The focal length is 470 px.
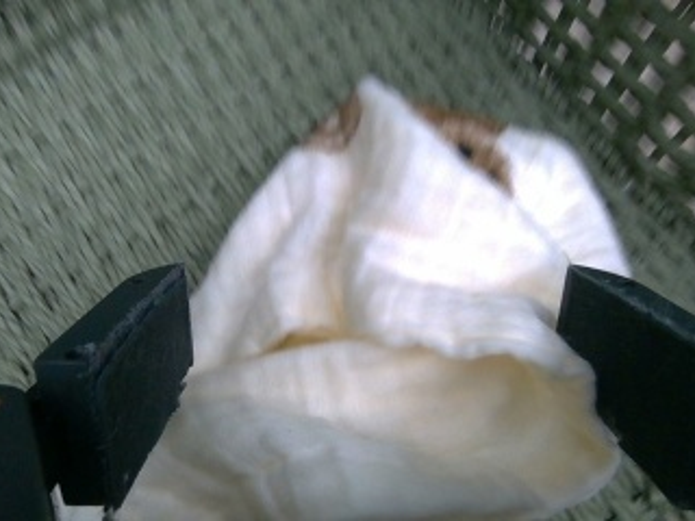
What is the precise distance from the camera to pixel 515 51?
16.1cm

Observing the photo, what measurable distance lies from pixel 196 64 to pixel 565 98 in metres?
0.13

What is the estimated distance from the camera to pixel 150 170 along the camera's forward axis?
0.16 metres

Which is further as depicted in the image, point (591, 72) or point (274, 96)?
point (274, 96)

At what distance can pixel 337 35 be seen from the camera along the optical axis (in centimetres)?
17.0

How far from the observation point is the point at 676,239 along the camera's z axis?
14.5cm

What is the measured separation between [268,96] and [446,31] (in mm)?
67

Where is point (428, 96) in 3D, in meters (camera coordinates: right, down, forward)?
(0.028, -0.056, 0.162)

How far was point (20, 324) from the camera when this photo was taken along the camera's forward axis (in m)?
0.15

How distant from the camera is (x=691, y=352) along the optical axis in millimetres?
67

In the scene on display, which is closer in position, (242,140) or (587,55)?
(587,55)

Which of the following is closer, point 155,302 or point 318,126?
point 155,302

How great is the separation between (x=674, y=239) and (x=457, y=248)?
0.277 feet

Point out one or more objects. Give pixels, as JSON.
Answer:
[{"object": "crumpled cream cloth", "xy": [394, 359]}]

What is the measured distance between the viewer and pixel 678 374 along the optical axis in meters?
0.07

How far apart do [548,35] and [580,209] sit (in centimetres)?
6.1

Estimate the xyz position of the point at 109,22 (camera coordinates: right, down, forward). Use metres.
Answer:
(-0.091, -0.091, 0.176)

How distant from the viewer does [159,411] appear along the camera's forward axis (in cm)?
8.2
